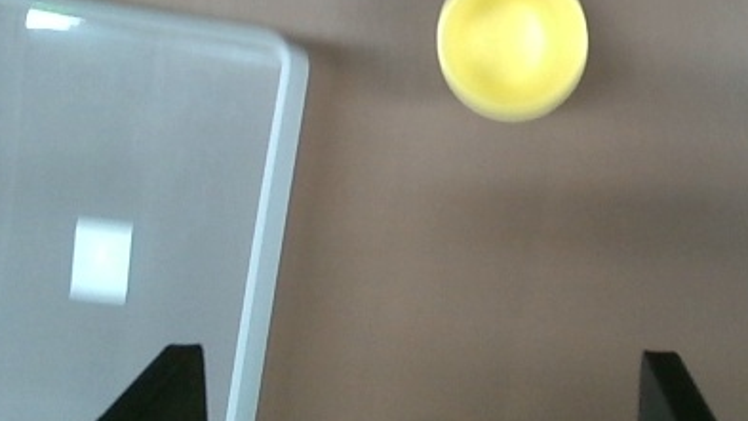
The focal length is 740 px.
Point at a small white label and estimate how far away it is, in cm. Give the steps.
Location: (103, 239)
Edges: (98, 301), (105, 219)
Apparent span = sqrt((105 - 98)**2 + (301 - 219)**2) = 82 px
Real span ~ 5.3 cm
Depth = focal length * real span / apparent span = 740 * 5.3 / 82 = 47.8 cm
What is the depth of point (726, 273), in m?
0.472
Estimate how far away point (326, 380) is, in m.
0.472
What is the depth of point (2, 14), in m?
0.447
